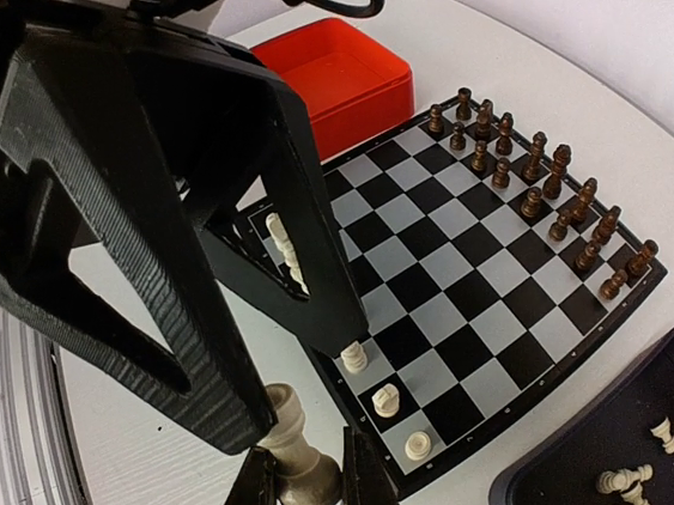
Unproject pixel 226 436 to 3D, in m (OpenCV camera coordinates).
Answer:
(-0.020, 0.035, 0.070)

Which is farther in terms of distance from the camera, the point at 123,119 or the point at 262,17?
the point at 262,17

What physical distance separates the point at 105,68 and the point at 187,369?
0.056 meters

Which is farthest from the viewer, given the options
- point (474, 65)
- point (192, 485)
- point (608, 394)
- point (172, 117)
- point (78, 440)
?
point (474, 65)

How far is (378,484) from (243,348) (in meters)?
0.038

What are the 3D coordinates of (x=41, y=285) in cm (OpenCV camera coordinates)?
(-6.6, 0.8, 7.6)

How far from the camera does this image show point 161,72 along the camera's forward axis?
8.3 cm

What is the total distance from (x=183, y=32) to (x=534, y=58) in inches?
20.20

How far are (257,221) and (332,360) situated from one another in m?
0.148

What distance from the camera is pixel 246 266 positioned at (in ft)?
0.414

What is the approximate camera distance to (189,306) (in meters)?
0.063

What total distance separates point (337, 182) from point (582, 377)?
0.879 ft

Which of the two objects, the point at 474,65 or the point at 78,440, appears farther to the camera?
the point at 474,65

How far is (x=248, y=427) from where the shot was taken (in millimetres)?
68

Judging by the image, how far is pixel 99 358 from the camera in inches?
2.88

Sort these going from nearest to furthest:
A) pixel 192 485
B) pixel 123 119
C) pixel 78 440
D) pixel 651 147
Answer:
1. pixel 123 119
2. pixel 192 485
3. pixel 78 440
4. pixel 651 147

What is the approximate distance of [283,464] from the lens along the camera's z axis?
0.081 meters

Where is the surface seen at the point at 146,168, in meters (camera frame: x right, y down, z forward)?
(-0.032, -0.014, 0.063)

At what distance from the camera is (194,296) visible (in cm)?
6.4

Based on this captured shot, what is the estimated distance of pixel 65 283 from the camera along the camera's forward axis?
0.264 feet

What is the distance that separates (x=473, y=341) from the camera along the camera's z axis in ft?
0.909

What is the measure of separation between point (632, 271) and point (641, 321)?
0.042 m

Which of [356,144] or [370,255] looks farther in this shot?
[356,144]
